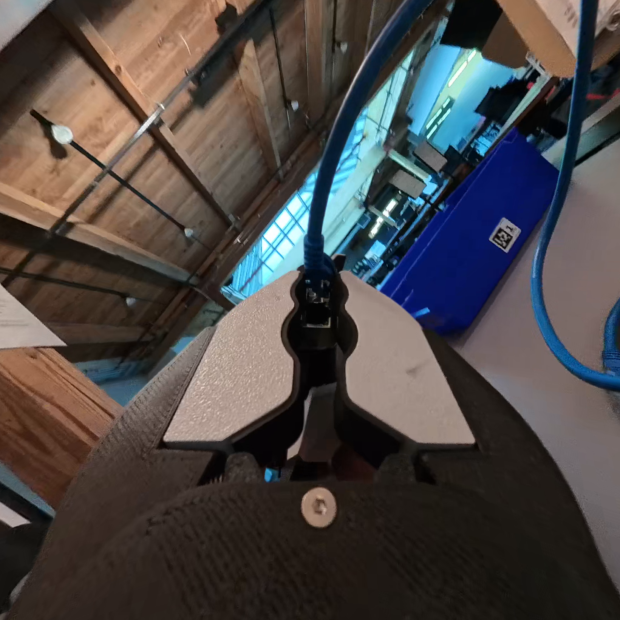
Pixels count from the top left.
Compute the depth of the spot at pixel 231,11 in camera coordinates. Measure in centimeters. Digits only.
259.8

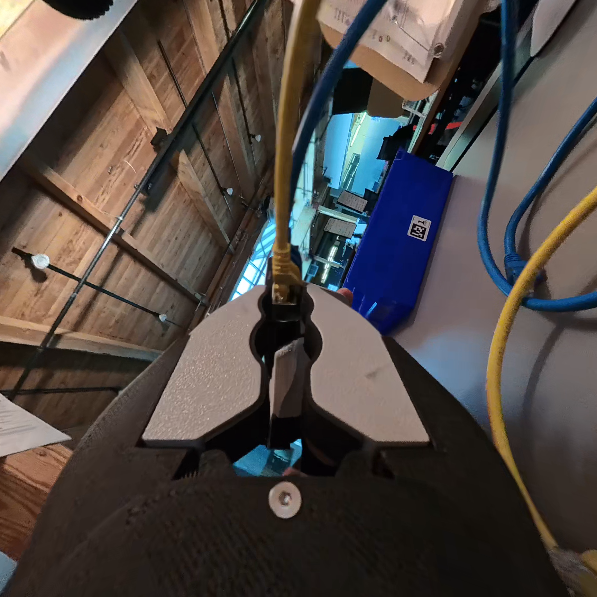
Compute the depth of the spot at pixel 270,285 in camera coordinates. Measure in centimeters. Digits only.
12.6

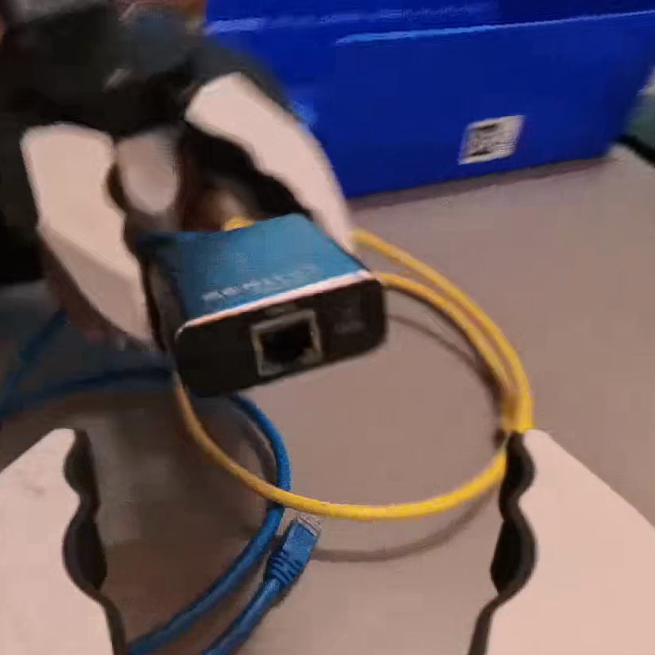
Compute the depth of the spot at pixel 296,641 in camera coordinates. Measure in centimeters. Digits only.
21.4

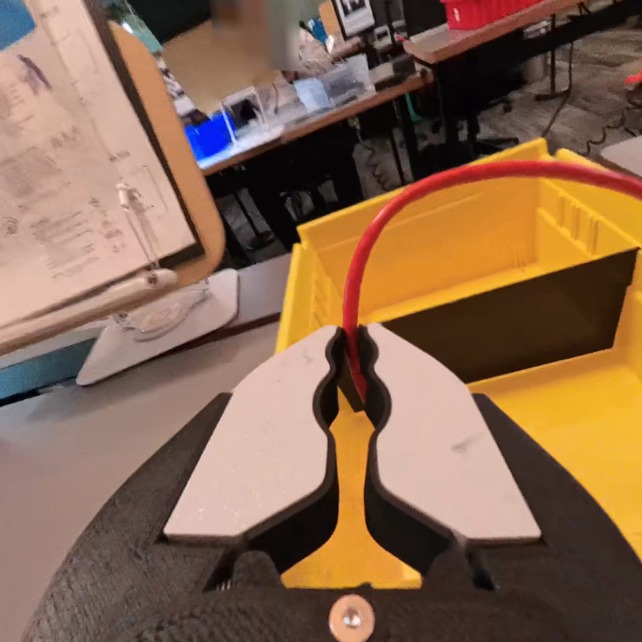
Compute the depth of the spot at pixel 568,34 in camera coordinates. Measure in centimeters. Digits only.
133.4

